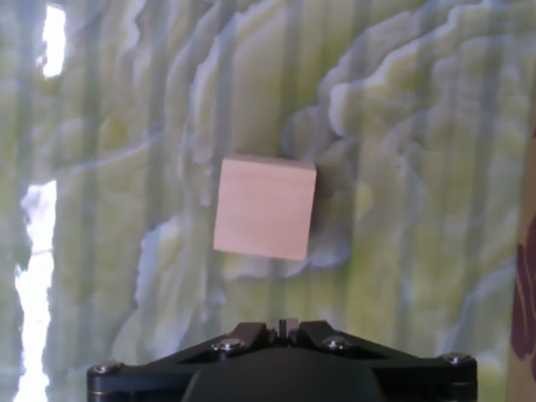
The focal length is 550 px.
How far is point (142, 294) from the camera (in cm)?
34.8
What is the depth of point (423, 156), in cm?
33.6
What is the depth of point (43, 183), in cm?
34.0
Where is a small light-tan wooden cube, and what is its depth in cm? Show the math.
Location: (268, 185)
Opposite edges: (259, 255), (270, 158)
Span in the image = sqrt((270 - 259)**2 + (255 - 158)**2) = 98 px
Actual span ~ 5.3 cm
Depth = focal length * actual span / span in the image = 550 * 5.3 / 98 = 29.7 cm
